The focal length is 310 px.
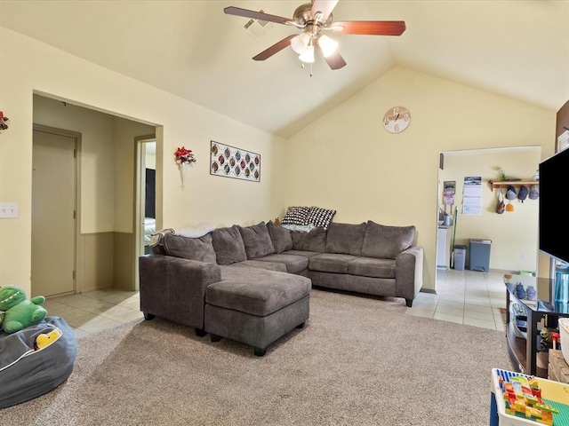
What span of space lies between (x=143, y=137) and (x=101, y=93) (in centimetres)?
143

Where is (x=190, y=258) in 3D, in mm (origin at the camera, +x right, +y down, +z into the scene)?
(-940, 459, 3117)

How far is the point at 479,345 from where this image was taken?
2.69 metres

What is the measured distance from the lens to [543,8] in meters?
2.10

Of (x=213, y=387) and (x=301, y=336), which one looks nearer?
(x=213, y=387)

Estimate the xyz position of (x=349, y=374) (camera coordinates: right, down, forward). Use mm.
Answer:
(459, 1133, 2184)

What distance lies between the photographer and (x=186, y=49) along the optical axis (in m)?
2.94

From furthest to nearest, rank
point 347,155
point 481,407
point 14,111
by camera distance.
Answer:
point 347,155, point 14,111, point 481,407

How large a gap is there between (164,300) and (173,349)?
55 cm

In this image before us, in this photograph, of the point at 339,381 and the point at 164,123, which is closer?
the point at 339,381

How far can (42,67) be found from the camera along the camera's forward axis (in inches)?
96.4

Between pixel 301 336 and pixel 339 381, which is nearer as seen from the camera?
pixel 339 381

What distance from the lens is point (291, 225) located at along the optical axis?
5184mm

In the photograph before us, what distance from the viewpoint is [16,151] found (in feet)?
7.64

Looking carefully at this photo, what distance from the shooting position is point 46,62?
8.11ft

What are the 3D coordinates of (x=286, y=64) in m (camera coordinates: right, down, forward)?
(0.03, -1.77, 3.69)

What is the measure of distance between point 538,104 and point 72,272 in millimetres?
6166

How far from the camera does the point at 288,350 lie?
252cm

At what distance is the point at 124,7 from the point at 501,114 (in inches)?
171

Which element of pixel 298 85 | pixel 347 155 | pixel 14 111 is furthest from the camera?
pixel 347 155

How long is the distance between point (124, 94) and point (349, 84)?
307cm

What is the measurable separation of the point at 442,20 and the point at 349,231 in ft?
9.29

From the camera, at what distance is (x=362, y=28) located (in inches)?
87.4
